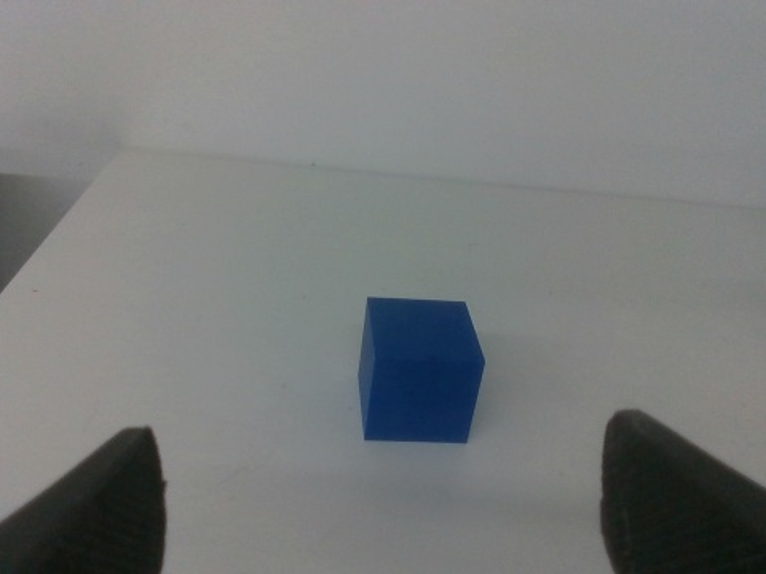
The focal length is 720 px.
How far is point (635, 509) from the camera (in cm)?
10.6
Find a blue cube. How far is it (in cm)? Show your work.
Position in the image: (417, 370)
Edges: (418, 441), (425, 301)
Size in pixels = sqrt((425 - 418)^2 + (441 - 301)^2) = 140 px
True size: about 6.7 cm
Distance = focal length * true size / size in pixels = 720 * 6.7 / 140 = 34.5 cm
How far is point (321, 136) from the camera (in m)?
0.620
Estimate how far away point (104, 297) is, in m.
0.434
